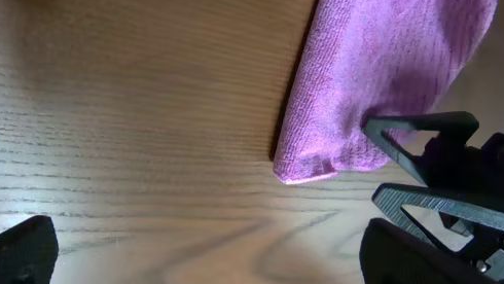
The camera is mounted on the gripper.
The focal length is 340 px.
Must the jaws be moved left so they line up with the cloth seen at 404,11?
no

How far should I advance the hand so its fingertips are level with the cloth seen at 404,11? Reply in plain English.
The fingertips would draw level with the cloth seen at 404,11 after a forward move of 7.8 inches.

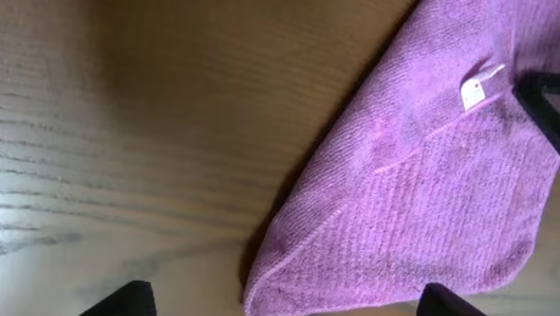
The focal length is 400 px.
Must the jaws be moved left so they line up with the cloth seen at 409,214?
no

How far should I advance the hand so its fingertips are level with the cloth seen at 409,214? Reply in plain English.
The fingertips would draw level with the cloth seen at 409,214 after a forward move of 6.6 inches.

